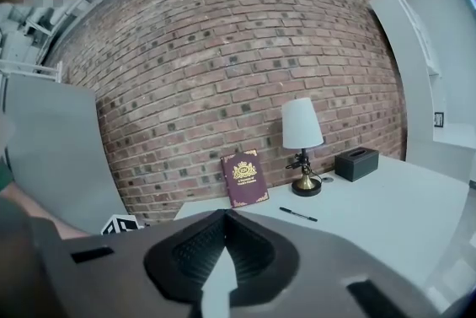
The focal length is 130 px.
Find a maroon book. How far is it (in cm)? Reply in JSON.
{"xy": [246, 185], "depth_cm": 50.0}
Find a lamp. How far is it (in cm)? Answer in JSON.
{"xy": [302, 133], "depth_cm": 39.9}
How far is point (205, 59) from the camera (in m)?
0.526
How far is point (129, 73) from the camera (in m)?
0.550
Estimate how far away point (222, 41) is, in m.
0.507
